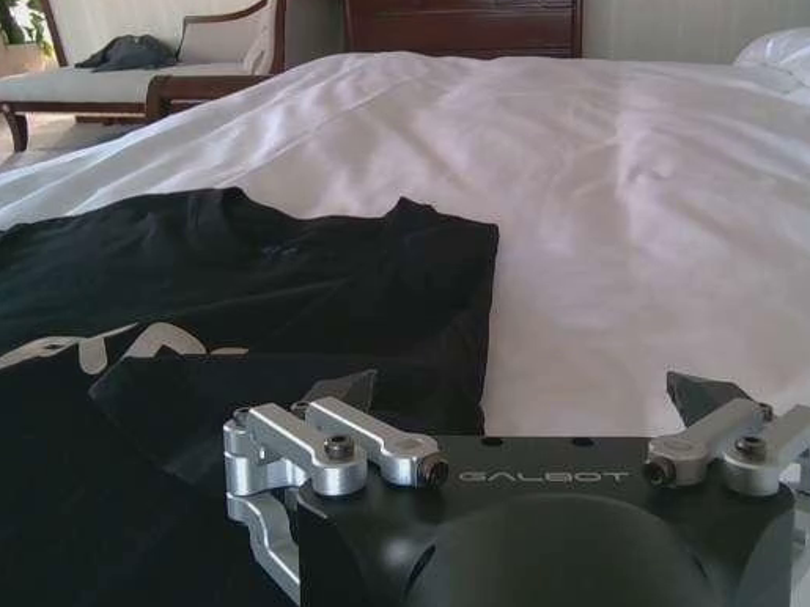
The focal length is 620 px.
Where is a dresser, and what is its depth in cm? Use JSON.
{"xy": [456, 5], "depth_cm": 290.0}
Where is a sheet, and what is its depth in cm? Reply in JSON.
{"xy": [714, 222], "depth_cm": 50.1}
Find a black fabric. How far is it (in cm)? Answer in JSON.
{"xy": [128, 52], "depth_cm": 340.1}
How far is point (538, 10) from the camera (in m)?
2.842
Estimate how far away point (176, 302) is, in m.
0.407
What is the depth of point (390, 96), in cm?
98.8
